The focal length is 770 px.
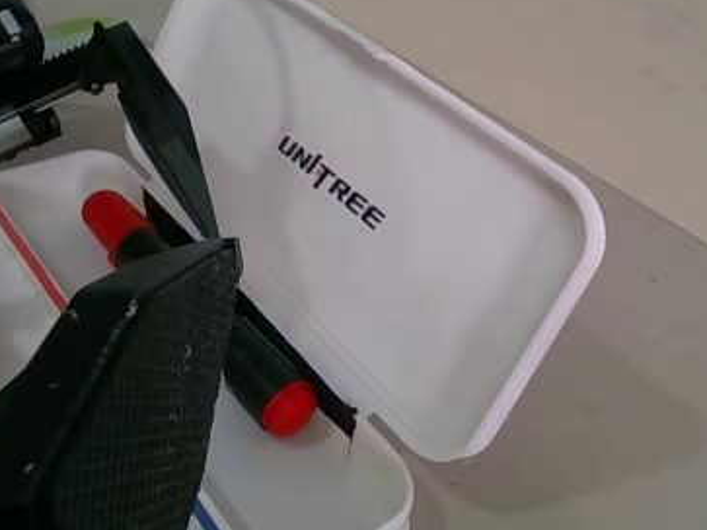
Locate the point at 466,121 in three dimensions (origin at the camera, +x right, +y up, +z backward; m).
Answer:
(0.029, 0.037, -0.195)

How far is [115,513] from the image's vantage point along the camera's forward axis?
70 mm

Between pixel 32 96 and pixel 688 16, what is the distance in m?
0.51

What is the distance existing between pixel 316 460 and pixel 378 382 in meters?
0.04

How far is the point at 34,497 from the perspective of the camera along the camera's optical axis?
0.06 metres

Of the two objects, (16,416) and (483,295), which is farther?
(483,295)

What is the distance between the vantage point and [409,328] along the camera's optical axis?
8.13 inches

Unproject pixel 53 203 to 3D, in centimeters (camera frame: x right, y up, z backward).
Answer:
(-11.9, 2.5, -31.9)

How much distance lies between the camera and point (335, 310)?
0.732 feet

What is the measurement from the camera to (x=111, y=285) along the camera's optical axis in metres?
0.08

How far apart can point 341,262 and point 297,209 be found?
24mm

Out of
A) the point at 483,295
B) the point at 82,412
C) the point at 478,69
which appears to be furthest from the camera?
the point at 478,69

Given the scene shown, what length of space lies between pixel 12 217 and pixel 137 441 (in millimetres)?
267

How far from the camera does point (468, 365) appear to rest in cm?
19.3

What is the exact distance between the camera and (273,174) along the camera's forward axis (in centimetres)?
24.2

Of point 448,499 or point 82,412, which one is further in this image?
point 448,499

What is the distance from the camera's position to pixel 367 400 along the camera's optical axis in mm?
212

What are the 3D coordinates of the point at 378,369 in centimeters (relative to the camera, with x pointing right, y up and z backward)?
(0.7, -2.8, -21.1)

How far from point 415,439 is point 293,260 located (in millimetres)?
68

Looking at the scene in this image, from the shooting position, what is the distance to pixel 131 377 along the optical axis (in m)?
0.07

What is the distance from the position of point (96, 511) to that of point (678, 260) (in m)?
0.31

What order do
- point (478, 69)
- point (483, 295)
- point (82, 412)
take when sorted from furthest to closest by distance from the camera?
point (478, 69)
point (483, 295)
point (82, 412)

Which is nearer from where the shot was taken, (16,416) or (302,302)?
(16,416)
